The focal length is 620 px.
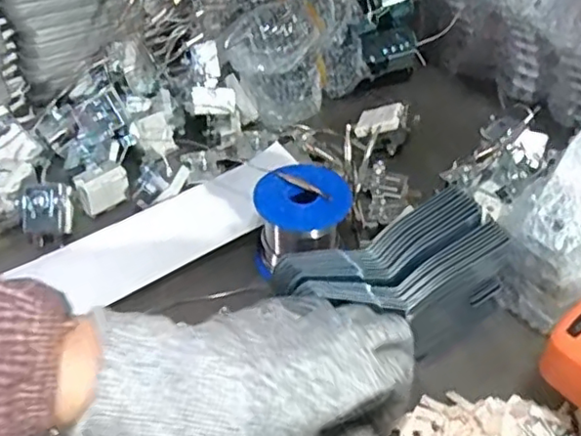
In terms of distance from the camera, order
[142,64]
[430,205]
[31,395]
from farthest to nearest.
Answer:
[142,64] > [430,205] > [31,395]

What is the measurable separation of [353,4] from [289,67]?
0.082 m

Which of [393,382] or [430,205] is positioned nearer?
[393,382]

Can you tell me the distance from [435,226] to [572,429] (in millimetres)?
134

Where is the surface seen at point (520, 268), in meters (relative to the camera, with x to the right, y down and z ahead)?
(0.144, 0.031, 0.386)

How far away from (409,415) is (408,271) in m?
0.080

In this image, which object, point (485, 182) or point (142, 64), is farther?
point (142, 64)

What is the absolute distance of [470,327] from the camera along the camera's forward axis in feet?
1.284

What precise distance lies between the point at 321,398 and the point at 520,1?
0.362 meters

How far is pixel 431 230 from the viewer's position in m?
0.377

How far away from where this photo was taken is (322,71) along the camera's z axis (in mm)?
574

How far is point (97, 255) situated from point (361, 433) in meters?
0.223

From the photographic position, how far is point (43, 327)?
25.6 cm

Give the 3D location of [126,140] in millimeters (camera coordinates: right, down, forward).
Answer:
(-133, -63, 503)

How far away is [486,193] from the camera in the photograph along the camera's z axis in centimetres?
43.7

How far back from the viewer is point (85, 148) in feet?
1.610

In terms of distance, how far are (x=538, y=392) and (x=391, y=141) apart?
241 millimetres

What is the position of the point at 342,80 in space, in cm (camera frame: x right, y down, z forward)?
(4.9, -13.0, 58.6)

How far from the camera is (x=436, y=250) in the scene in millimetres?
367

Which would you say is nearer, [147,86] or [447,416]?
[447,416]

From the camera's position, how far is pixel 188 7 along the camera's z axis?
0.565 metres

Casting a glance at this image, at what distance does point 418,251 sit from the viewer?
367 millimetres

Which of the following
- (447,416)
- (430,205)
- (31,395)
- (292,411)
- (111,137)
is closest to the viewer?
(31,395)
